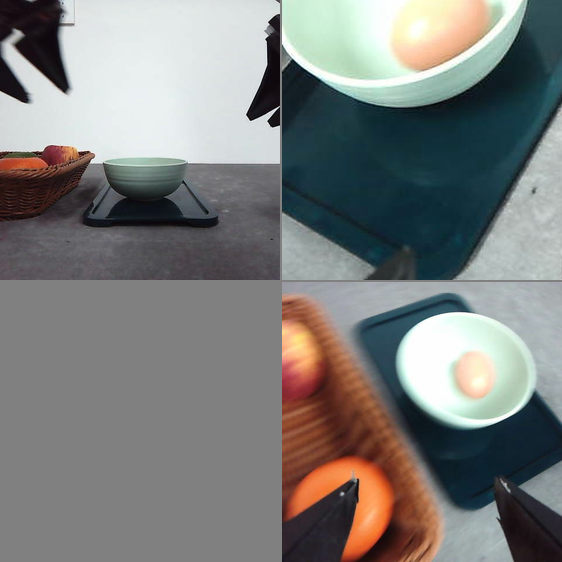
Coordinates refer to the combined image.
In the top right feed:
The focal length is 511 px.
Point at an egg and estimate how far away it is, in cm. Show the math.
Position in the image: (440, 25)
Opposite edges: (391, 47), (486, 0)
Apparent size = sqrt((486 - 391)^2 + (47 - 0)^2) = 106 px
Real size ≈ 5.7 cm
Depth = focal length * real size / apparent size = 511 * 5.7 / 106 = 27.5 cm
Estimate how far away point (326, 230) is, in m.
0.261
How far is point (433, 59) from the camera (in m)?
0.264
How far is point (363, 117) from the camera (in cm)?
29.5
